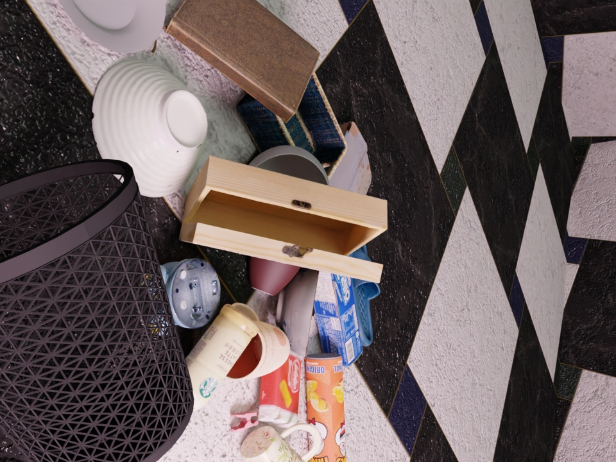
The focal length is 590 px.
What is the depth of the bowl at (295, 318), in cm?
92.3
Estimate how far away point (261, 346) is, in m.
0.802
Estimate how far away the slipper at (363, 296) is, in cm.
111.4
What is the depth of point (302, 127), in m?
0.931
